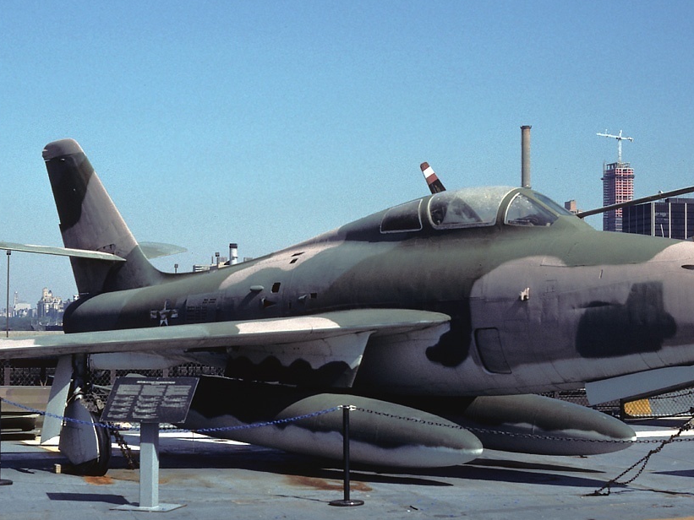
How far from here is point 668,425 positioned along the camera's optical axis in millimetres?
19767

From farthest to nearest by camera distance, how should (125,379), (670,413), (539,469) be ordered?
(670,413) → (539,469) → (125,379)

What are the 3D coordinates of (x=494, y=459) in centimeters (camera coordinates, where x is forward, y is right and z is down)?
(1425, 225, 304)

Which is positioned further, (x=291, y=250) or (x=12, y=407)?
(x=12, y=407)

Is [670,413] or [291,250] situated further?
[670,413]

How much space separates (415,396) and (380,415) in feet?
5.94

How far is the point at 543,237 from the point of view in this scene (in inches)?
476

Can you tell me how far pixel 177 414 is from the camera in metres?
10.0

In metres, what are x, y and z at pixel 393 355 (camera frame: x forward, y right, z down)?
(12.97, 0.64, 1.33)

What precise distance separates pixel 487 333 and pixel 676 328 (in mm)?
2440

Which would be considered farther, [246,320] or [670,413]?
[670,413]

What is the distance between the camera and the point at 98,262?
18.1 m

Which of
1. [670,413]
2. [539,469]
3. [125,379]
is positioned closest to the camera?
[125,379]

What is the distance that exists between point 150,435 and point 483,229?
17.3 ft

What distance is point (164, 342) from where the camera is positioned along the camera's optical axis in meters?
12.3

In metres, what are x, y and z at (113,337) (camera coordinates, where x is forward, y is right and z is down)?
(12.63, -3.14, 1.04)

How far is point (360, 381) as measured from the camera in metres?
13.4

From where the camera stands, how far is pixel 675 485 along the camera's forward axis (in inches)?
454

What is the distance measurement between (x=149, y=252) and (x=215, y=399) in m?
6.64

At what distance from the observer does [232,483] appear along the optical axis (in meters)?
11.8

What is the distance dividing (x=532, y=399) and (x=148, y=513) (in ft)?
20.7

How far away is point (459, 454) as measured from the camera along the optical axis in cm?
1112

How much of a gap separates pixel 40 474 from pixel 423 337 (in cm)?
544
